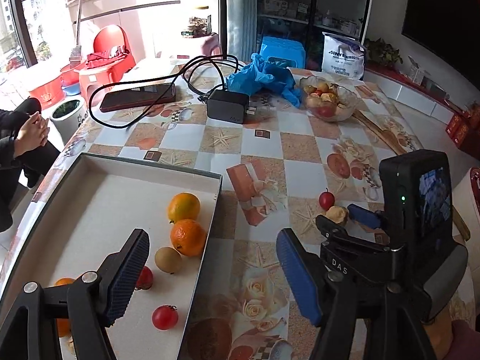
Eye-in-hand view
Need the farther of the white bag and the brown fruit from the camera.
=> white bag
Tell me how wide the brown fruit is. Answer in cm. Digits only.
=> 2.6
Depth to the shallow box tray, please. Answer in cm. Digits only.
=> 20.7
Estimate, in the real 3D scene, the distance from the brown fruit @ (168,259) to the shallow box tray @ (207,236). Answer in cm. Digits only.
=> 4.3
